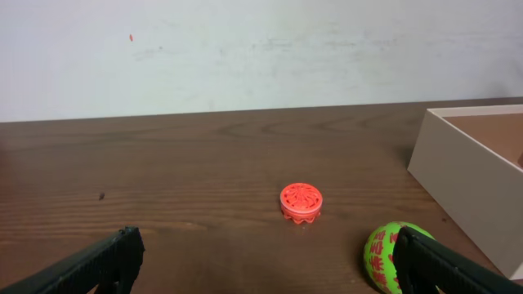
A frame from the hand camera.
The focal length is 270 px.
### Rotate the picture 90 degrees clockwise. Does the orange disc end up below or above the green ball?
above

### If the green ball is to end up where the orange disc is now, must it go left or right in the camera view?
left

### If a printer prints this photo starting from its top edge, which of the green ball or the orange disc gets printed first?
the orange disc

